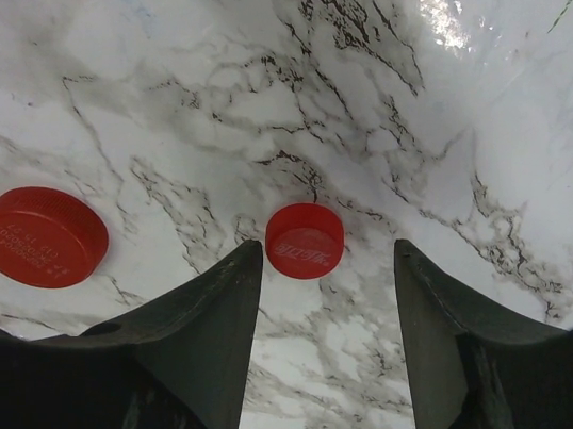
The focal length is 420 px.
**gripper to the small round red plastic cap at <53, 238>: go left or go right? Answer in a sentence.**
Compared with the jaws, the small round red plastic cap at <53, 238> is off to the left.

